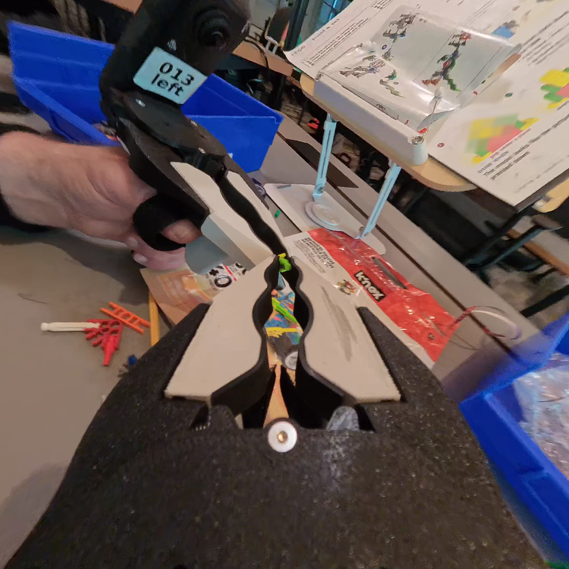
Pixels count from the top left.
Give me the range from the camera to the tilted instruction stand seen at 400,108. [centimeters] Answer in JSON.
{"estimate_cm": 27.9}
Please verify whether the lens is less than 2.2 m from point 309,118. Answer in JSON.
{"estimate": false}
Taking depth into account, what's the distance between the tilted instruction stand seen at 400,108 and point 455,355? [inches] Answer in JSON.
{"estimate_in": 12.7}
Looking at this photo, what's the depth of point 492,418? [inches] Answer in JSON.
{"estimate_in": 8.5}
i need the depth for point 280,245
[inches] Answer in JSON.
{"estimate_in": 6.5}
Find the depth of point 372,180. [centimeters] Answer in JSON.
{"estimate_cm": 280.5}
